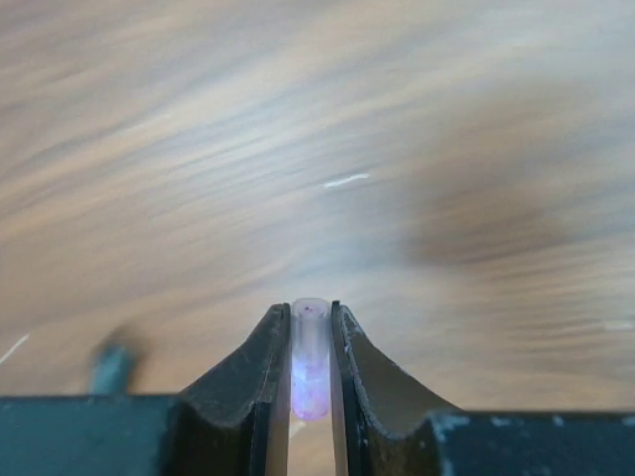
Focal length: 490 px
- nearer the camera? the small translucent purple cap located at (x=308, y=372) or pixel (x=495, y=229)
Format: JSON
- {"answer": "small translucent purple cap located at (x=308, y=372)"}
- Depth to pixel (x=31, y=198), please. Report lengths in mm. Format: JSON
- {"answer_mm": 290}
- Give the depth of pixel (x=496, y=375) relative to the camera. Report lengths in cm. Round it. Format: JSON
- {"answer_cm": 21}
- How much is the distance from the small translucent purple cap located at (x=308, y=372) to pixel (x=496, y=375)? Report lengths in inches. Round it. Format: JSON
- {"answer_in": 4}
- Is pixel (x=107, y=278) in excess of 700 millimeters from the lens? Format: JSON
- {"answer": false}
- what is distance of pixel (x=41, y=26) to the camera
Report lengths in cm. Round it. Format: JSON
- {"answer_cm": 25}
